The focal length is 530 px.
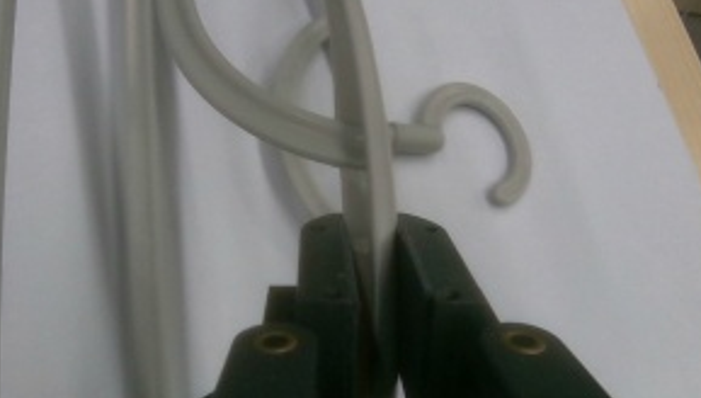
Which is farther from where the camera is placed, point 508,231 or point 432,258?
point 508,231

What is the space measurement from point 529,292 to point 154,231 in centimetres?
16.6

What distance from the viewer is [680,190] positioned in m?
0.31

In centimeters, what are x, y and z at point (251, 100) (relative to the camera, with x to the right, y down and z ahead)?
(-1.9, -1.9, 10.0)

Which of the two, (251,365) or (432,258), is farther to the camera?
(432,258)

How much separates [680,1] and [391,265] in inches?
79.94

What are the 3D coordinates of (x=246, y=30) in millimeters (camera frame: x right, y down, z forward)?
(-46, -73, 230)

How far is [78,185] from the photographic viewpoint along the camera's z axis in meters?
0.18

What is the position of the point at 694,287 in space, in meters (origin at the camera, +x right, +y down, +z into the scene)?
(0.184, 0.048, 0.290)

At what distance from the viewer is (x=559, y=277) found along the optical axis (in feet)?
0.83

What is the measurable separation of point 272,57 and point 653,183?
8.82 inches

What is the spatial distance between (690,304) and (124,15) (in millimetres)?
307

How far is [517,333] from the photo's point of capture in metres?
0.07

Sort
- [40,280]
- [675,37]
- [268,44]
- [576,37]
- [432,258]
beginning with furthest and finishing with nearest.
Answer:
[675,37], [576,37], [268,44], [40,280], [432,258]

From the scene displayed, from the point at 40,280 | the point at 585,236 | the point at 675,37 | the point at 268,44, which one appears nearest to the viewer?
the point at 40,280

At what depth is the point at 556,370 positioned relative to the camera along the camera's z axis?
63mm

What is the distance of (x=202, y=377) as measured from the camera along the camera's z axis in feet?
0.57

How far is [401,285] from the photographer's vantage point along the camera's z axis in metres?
0.09

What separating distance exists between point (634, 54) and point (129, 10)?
296 millimetres

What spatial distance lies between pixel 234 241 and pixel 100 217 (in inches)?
1.87

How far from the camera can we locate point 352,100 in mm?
106

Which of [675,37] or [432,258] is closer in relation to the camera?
[432,258]

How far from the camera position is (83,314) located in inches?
6.51
